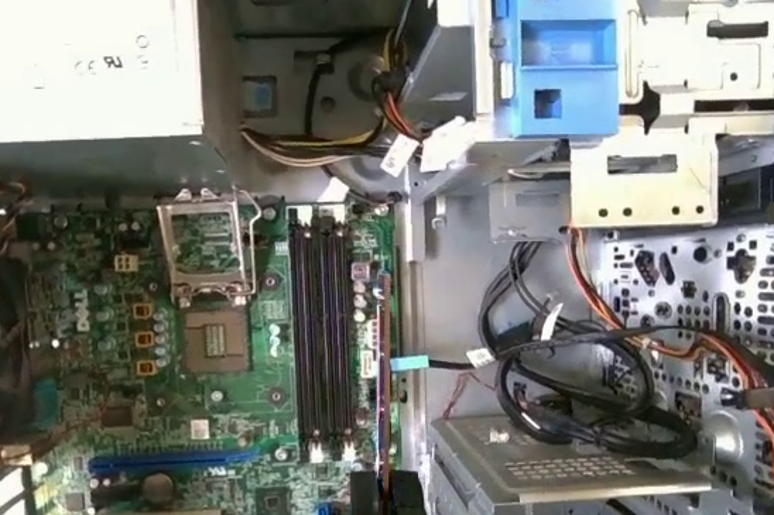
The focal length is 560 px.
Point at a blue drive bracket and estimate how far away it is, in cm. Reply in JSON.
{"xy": [557, 26], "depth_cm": 20.8}
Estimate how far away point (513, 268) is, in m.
0.360
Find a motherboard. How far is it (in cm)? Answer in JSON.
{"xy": [212, 407], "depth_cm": 36.5}
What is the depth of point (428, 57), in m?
0.245
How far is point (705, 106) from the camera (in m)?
0.220
